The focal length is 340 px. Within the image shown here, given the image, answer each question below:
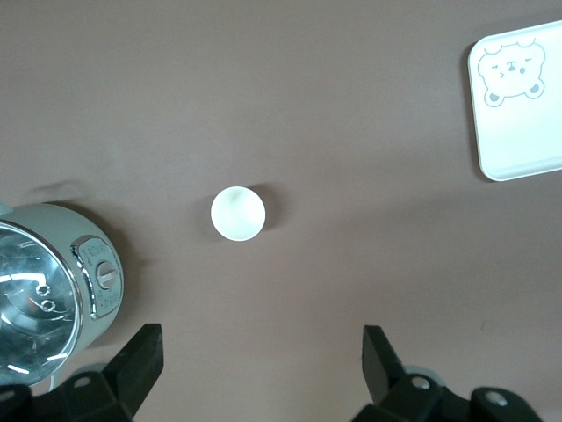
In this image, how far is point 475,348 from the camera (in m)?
0.59

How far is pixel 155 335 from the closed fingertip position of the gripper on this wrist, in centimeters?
5.0

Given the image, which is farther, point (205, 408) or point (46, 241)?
point (205, 408)

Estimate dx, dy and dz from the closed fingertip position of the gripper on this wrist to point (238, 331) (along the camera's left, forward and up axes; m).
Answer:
(0.069, 0.428, -0.140)

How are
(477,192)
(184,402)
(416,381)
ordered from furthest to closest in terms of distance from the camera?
1. (184,402)
2. (477,192)
3. (416,381)

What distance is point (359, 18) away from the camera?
20.38 inches

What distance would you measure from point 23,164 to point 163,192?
23.5 centimetres

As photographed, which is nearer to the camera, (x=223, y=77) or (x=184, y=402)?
(x=223, y=77)

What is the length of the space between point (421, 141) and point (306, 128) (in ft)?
0.61

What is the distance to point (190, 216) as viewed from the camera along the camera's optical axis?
564 mm

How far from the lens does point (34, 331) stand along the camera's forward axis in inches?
20.08

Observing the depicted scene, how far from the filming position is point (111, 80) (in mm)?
534

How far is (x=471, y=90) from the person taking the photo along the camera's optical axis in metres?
0.53

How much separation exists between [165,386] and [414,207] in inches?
21.16

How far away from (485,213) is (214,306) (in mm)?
480

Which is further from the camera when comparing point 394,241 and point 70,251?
point 394,241

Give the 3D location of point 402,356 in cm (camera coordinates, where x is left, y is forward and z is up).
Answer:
(-20.9, 59.5, -24.9)

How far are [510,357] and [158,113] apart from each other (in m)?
0.73

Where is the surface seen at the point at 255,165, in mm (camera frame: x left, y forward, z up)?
(45, 551, 79)

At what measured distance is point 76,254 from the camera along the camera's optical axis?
45.9cm

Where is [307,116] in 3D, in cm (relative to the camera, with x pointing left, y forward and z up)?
(-3.8, 53.9, 15.6)

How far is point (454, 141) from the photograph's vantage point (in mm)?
542

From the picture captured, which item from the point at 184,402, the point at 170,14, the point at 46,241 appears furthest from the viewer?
the point at 184,402

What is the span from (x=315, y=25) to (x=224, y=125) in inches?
8.19

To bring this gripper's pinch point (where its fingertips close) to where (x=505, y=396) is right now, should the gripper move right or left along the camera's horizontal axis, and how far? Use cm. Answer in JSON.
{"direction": "right", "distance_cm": 8.0}

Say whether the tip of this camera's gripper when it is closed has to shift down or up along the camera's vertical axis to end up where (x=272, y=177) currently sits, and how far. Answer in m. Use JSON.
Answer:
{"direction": "up", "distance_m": 0.123}

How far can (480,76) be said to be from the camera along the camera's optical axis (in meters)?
0.53
